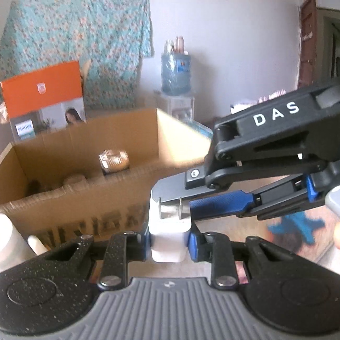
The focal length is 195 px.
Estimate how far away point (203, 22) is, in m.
1.423
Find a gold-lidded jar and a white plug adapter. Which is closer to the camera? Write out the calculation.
Gold-lidded jar: at (114, 161), depth ≈ 34.5 cm
White plug adapter: at (168, 235), depth ≈ 11.7 cm
Depths: 11.7 < 34.5
Closer to the camera: white plug adapter
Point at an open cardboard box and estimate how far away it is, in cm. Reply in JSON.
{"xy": [83, 209], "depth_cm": 18.2}
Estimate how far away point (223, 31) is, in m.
1.528
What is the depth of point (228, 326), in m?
0.039
